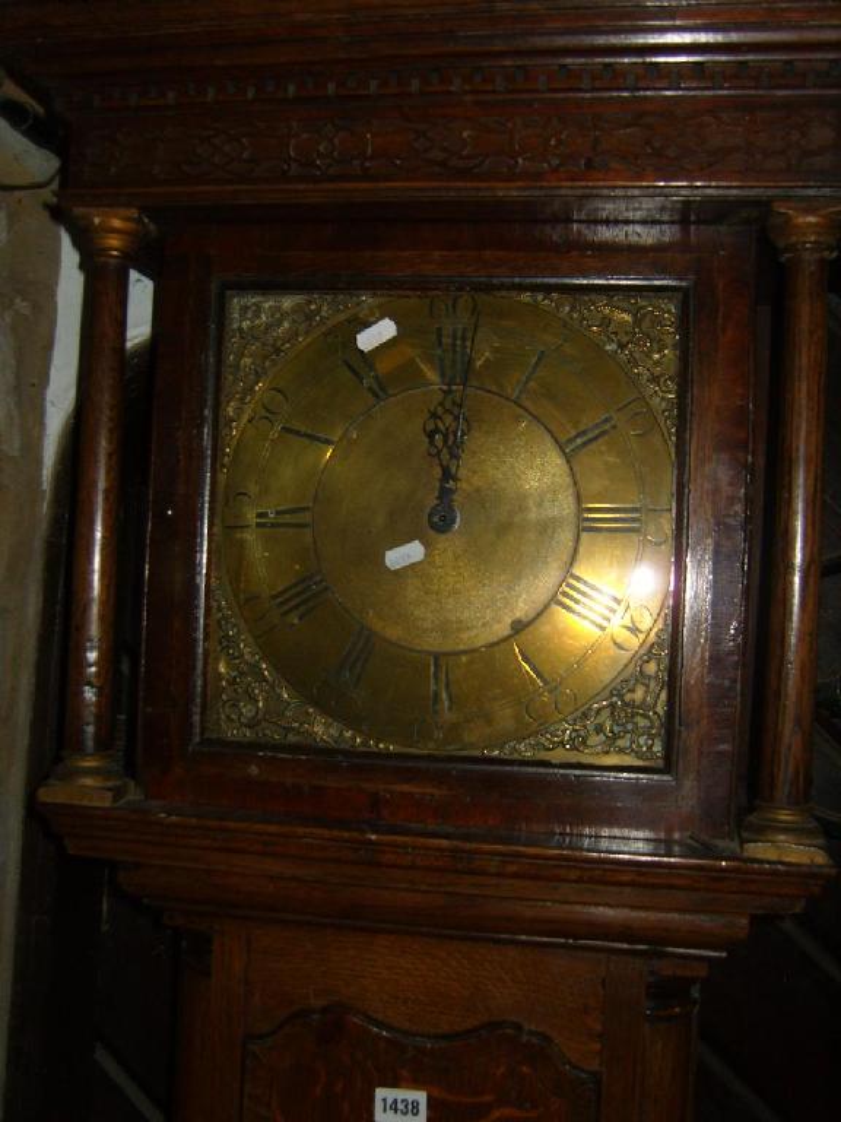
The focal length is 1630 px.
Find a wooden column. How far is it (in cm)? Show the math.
Pixel: (97, 514)
Edge pixels: (83, 799), (110, 212)
Span in the image = √((110 − 83)² + (799 − 212)²) = 588 px
Physical span ≈ 37.3 cm
Distance = focal length × physical span / span in the image = 1630 × 37.3 / 588 = 103.4 cm
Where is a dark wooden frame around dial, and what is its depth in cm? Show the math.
Pixel: (697, 545)
Edge pixels: (285, 225), (631, 834)
Span in the image = √((631 − 285)² + (834 − 225)²) = 700 px
Physical span ≈ 43.7 cm
Distance = focal length × physical span / span in the image = 1630 × 43.7 / 700 = 101.8 cm
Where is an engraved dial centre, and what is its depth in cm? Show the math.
Pixel: (462, 560)
Edge pixels: (316, 533), (575, 516)
Span in the image = √((575 − 316)² + (533 − 516)²) = 260 px
Physical span ≈ 16.4 cm
Distance = focal length × physical span / span in the image = 1630 × 16.4 / 260 = 102.8 cm
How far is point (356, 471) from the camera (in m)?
1.037
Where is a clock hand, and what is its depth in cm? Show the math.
Pixel: (450, 439)
Edge pixels: (438, 532), (475, 317)
Span in the image = √((475 − 438)² + (532 − 317)²) = 218 px
Physical span ≈ 13.8 cm
Distance = focal length × physical span / span in the image = 1630 × 13.8 / 218 = 103.2 cm
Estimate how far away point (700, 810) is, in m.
0.984
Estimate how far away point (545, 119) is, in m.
0.991
